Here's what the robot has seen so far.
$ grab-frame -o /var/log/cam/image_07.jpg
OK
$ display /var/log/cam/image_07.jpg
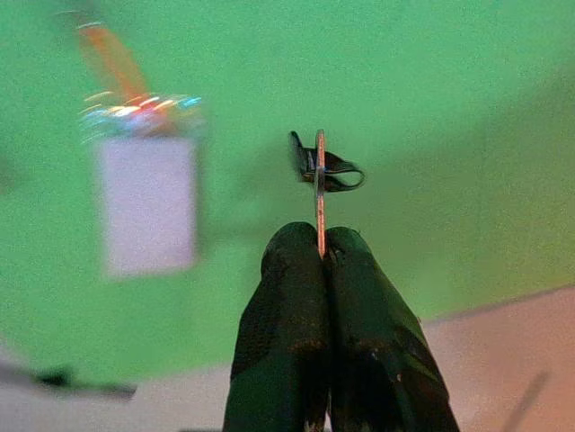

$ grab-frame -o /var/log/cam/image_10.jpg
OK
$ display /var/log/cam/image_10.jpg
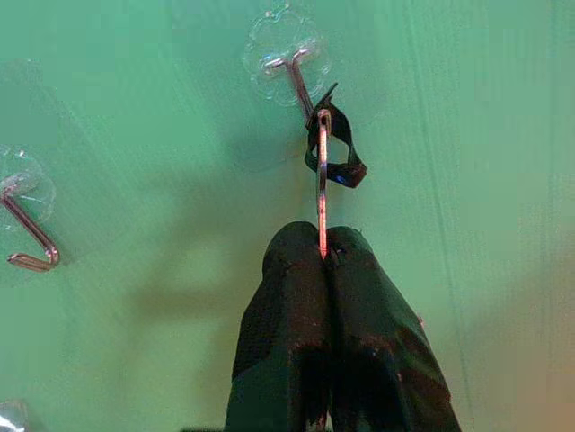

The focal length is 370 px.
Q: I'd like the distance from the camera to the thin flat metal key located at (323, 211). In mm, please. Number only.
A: 104
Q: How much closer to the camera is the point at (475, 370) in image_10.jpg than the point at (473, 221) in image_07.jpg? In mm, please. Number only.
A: 116
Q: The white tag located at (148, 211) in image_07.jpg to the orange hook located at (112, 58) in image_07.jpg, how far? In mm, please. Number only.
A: 89
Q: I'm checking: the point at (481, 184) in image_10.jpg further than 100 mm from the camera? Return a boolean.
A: True
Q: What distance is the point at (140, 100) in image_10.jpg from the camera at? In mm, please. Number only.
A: 102
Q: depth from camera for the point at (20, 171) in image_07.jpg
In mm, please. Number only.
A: 229
